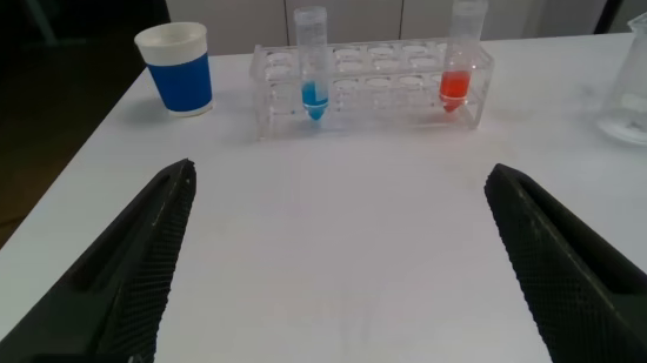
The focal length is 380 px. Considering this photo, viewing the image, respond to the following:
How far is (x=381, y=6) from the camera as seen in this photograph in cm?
129.8

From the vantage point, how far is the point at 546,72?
51.5 cm

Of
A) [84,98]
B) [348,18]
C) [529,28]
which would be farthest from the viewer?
[84,98]

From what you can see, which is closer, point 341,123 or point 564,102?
point 341,123

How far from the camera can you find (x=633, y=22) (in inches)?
14.47

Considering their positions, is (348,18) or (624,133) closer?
(624,133)

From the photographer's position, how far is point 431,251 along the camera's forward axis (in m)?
0.29

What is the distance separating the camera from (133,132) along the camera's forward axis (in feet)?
1.43

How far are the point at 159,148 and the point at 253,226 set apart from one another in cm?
16.9

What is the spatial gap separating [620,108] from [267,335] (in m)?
0.40

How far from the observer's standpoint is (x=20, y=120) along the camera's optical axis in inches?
78.31

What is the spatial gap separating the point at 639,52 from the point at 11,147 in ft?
7.65

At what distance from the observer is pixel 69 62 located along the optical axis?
8.309ft

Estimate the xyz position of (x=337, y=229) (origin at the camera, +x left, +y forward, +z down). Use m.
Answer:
(-0.011, 0.310, 0.039)

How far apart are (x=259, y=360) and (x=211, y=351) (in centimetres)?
3.2

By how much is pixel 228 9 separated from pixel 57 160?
1.16 meters

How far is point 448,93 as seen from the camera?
40.1 centimetres

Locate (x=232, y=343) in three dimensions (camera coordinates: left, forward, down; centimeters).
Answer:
(5.8, 23.8, 10.3)

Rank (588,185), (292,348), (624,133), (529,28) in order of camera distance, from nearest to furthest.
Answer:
1. (292,348)
2. (588,185)
3. (624,133)
4. (529,28)

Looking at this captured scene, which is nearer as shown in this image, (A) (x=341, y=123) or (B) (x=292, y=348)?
(B) (x=292, y=348)

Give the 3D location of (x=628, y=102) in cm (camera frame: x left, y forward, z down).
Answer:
(-29.5, 38.2, -7.6)

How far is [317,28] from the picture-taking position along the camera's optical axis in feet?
1.20
